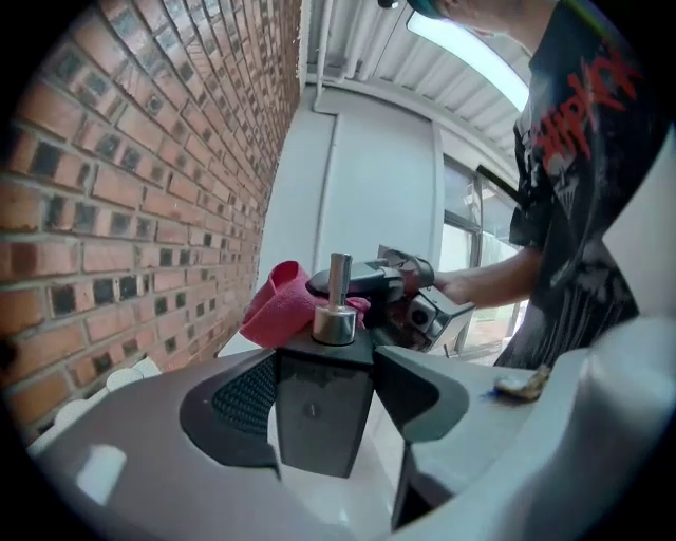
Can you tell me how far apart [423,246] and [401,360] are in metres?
1.335

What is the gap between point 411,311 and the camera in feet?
0.537

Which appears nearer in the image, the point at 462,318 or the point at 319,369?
the point at 319,369

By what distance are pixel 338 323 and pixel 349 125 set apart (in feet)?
5.143

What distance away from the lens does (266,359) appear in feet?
0.237

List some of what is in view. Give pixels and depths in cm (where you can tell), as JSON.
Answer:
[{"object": "chrome pump", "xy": [338, 301], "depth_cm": 9.5}, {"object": "cloth", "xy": [277, 310], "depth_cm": 13.2}, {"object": "soap dispenser", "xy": [318, 424]}]

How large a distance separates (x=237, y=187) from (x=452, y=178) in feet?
7.352

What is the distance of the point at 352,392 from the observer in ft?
0.231

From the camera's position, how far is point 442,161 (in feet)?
3.883

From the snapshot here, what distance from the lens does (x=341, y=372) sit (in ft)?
0.236

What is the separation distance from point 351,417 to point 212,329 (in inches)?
27.74

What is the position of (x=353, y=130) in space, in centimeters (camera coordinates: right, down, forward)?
(10.8, -114.8, 106.1)

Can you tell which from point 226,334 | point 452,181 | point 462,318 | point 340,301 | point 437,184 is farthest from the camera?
point 452,181

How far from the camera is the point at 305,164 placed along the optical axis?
103.4 centimetres

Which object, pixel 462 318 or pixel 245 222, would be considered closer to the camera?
pixel 462 318

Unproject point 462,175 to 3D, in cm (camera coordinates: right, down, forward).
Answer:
(159.6, -123.6, 160.8)

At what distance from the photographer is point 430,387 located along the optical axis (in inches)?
1.92

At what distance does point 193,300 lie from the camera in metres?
0.404
